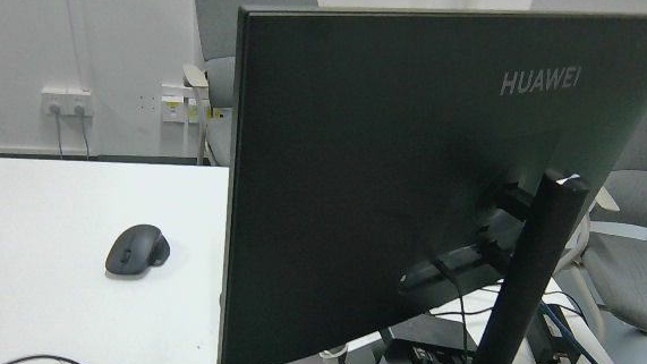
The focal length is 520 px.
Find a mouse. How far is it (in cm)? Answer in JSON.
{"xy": [142, 247], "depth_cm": 75.1}
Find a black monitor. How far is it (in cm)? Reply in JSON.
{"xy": [391, 126], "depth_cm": 37.2}
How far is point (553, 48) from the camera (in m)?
0.426
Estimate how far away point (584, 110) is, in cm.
51.3
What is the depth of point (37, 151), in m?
2.151
